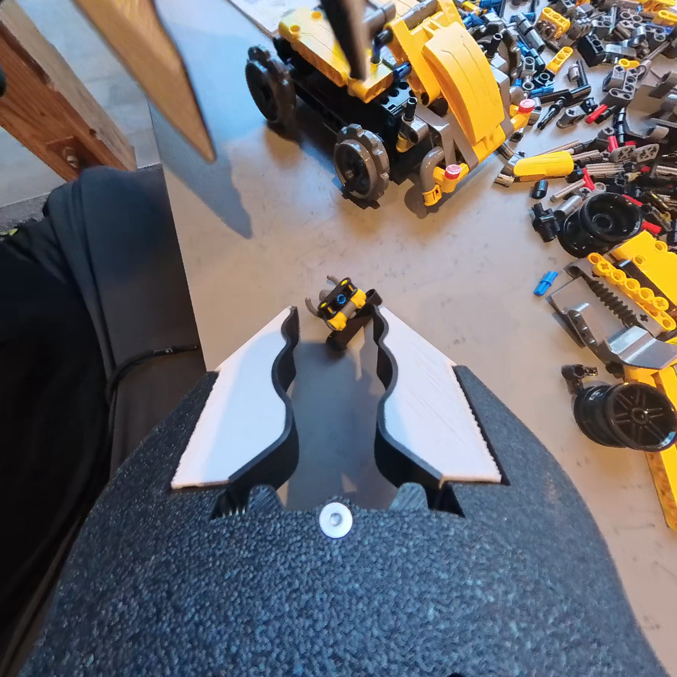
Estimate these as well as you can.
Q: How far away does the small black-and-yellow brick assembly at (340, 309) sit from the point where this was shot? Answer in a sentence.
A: The small black-and-yellow brick assembly at (340, 309) sits 0.146 m from the camera.
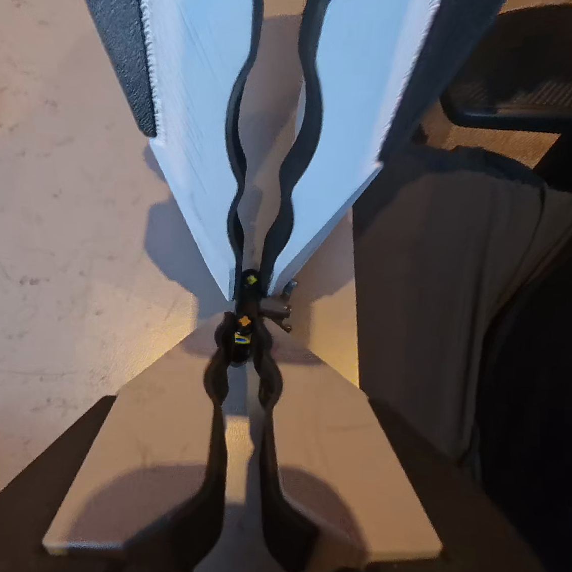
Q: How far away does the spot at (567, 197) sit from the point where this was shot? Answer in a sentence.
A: The spot at (567, 197) sits 0.346 m from the camera.
